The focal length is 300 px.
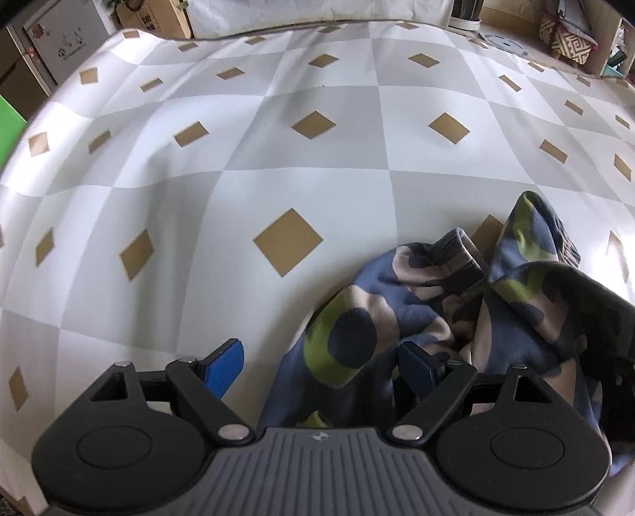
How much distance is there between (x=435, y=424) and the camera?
63 mm

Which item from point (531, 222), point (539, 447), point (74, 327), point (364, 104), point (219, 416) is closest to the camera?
point (539, 447)

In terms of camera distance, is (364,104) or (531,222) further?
(364,104)

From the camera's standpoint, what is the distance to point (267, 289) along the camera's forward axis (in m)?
0.214

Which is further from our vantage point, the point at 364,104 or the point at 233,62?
the point at 233,62

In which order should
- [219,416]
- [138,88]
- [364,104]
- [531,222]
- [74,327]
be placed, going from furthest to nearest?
[138,88]
[364,104]
[74,327]
[531,222]
[219,416]

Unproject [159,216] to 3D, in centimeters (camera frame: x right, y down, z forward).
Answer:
(-16.8, -6.2, 27.5)

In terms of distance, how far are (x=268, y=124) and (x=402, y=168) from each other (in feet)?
0.614

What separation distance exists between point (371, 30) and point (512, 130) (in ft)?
1.189

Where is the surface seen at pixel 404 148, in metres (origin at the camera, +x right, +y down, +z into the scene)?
(0.094, -0.139, 0.295)

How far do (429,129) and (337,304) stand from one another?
261 millimetres

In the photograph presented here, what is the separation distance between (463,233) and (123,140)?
0.450 meters

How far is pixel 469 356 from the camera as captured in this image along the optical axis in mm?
146

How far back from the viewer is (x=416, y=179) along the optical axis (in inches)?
10.24

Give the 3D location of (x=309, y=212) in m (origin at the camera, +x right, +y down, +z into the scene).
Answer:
(-0.008, -0.051, 0.240)

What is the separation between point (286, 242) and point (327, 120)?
0.653 feet

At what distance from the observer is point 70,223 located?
275 millimetres

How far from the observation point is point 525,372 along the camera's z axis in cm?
7.9

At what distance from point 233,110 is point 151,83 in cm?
26.6

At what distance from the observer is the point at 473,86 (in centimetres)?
34.9

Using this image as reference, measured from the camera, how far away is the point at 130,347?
0.225 meters

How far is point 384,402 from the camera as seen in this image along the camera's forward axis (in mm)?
151

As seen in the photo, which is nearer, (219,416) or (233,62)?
(219,416)
